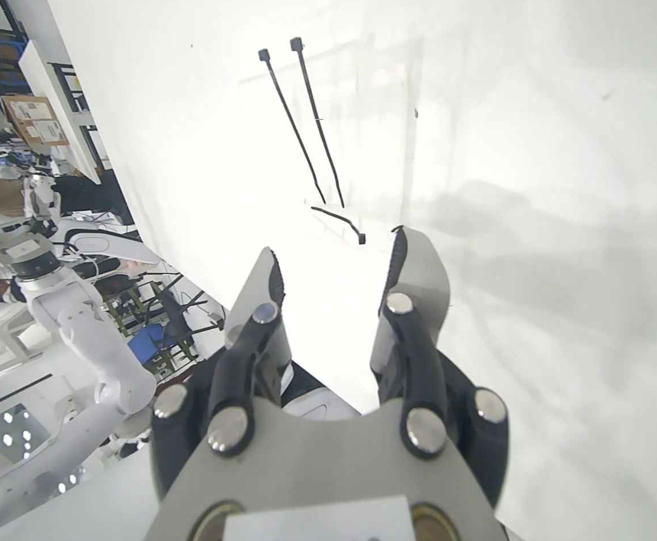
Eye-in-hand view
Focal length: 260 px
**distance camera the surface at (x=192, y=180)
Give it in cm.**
36.5 centimetres

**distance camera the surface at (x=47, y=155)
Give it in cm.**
137.2 centimetres

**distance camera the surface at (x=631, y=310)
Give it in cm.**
9.5 centimetres

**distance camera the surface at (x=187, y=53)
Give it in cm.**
23.8 centimetres

